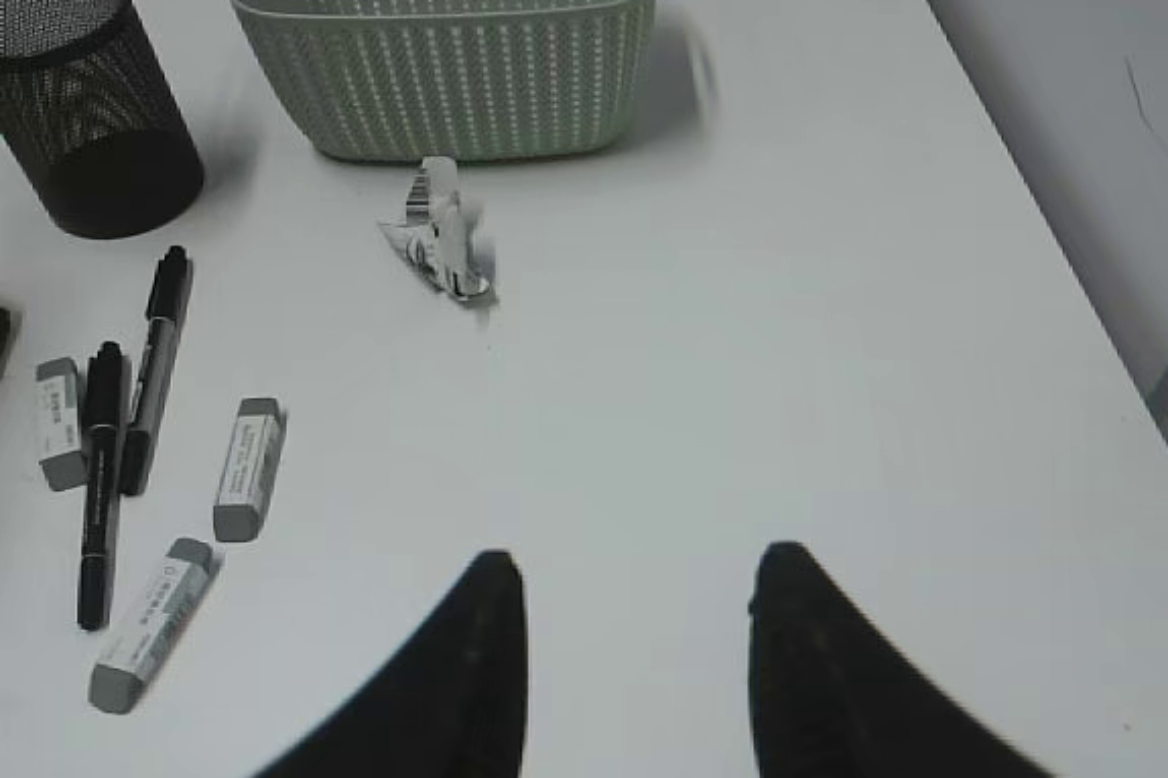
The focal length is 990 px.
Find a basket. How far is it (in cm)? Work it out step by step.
Position in the image: (449, 61)
Edge pixels: (263, 67), (642, 67)
Apparent span = 642 - 263 = 379 px
Actual span ≈ 17.5 cm
Depth = focal length × actual span / apparent span = 990 × 17.5 / 379 = 45.7 cm
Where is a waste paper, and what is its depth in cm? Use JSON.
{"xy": [449, 244], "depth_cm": 44.1}
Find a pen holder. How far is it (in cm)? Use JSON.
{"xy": [92, 102], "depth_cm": 42.5}
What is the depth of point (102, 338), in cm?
43.5
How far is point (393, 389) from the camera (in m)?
0.42
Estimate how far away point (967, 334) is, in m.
0.44
